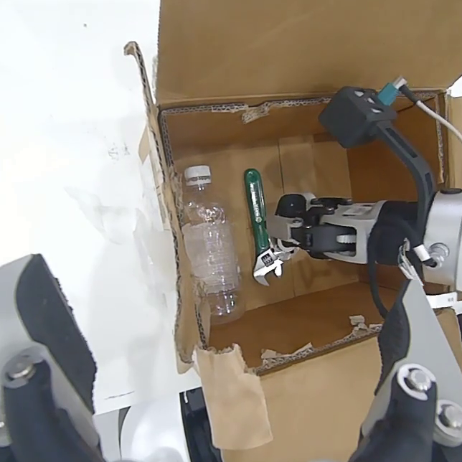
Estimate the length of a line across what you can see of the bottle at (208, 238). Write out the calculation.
Actual size ≈ 18.7 cm
Endpoints: (193, 166), (226, 321)
Apparent size = √((226 - 193)² + (321 - 166)²) = 158 px
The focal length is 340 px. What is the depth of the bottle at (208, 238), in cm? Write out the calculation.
Depth = focal length × actual size / apparent size = 340 × 18.7 / 158 = 40.2 cm
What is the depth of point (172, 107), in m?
0.268
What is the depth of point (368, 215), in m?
0.288
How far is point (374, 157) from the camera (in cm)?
45.7
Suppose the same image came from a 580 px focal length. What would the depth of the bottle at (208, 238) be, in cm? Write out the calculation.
Depth = focal length × actual size / apparent size = 580 × 18.7 / 158 = 68.6 cm
